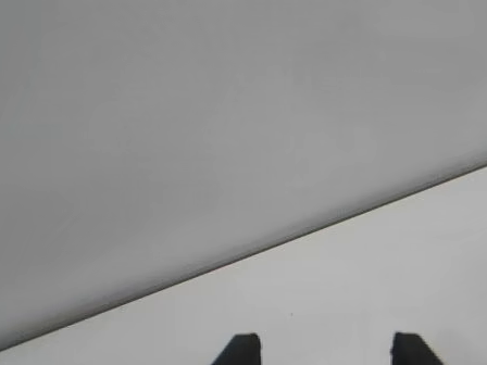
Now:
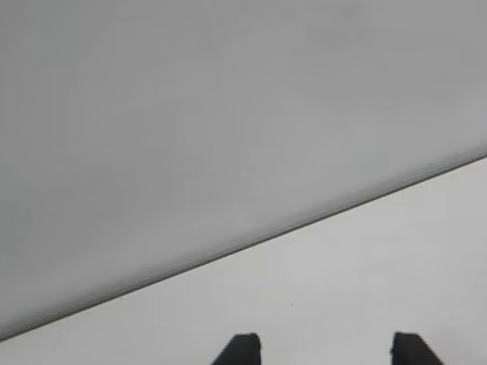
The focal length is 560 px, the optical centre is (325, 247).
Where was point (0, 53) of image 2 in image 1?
[6, 63]
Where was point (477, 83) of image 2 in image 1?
[479, 91]
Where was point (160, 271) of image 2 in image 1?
[163, 278]
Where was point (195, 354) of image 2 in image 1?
[197, 361]
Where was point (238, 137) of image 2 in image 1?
[241, 145]
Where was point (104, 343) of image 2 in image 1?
[107, 350]
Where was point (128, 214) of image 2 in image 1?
[132, 222]
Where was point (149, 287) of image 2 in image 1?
[152, 294]
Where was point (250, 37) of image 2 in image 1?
[254, 47]
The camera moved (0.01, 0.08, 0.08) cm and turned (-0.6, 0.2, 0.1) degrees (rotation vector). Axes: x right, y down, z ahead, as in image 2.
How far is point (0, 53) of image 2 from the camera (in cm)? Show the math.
Match in image 1: (6, 63)
Lens distortion: small
Without the rotation = (6, 63) rotated by (0.6, -0.2, -0.1) degrees = (2, 57)
Disparity in y = 57 - 53 = 4 px, too small to triangulate
Estimated depth ≈ 18.8 cm
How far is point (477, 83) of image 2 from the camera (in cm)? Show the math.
Match in image 1: (479, 91)
Lens distortion: small
Without the rotation = (479, 91) rotated by (0.6, -0.2, -0.1) degrees = (477, 85)
Disparity in y = 85 - 83 = 2 px, too small to triangulate
Estimated depth ≈ 31.0 cm
